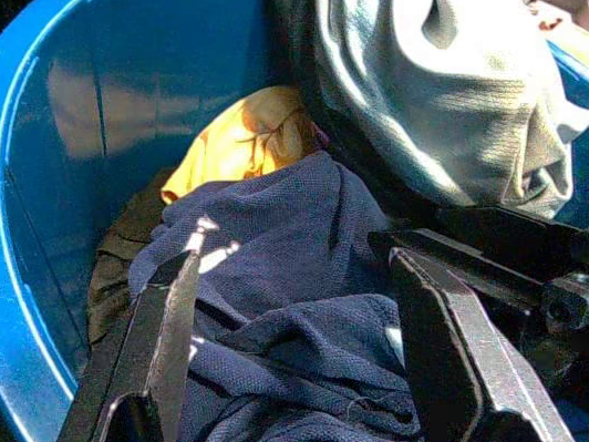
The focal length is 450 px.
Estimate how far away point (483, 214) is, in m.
0.215
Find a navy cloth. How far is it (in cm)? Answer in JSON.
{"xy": [297, 386], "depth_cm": 16.7}
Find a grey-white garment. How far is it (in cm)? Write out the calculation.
Location: (435, 60)
Opposite edges: (314, 58), (562, 86)
Size in pixels = √((562 - 314)² + (86 - 58)²) = 250 px
True size ≈ 11.3 cm
Depth = focal length × true size / size in pixels = 450 × 11.3 / 250 = 20.3 cm
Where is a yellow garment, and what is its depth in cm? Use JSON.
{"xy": [262, 134], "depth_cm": 30.5}
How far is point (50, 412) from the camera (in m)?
0.091
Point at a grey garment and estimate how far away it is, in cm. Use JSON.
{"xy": [127, 236], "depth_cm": 27.2}
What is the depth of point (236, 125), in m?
0.308
